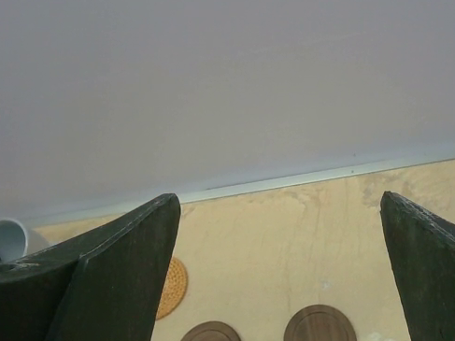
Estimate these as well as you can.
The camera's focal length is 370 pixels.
**Question:** Based on the image, should the gripper go left or right to approach the dark brown coaster at [320, 338]?
A) left
B) right
**Answer:** B

**Question:** For the orange-tan coaster at [177, 279] to end up at the dark brown coaster at [320, 338], does it shift right or left?
A) left
B) right
**Answer:** B

**Question:** On screen, must the orange-tan coaster at [177, 279] move down or up to reach the dark brown coaster at [320, 338]?
A) up
B) down
**Answer:** B

